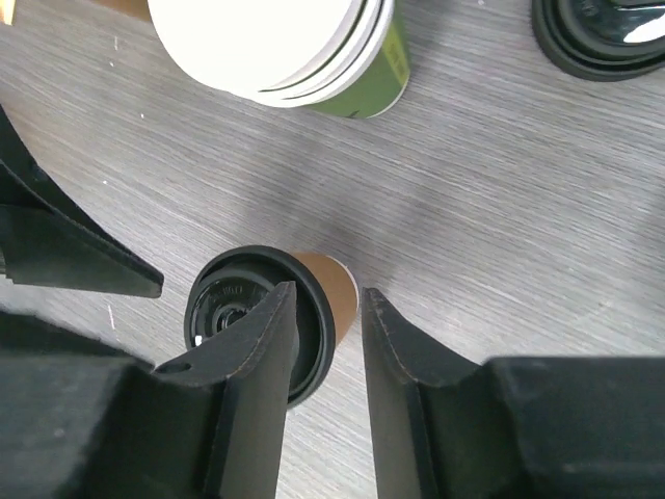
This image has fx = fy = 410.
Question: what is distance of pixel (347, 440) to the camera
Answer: Close to 30.5cm.

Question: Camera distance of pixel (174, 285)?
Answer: 35.0cm, roughly.

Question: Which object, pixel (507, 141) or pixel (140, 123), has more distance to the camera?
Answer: It's pixel (140, 123).

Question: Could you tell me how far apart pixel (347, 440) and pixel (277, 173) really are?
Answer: It's about 20.7cm.

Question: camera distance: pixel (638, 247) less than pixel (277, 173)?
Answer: yes

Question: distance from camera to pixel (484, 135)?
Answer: Its depth is about 24.9cm.

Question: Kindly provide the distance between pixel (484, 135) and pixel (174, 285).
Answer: Estimated: 27.1cm.

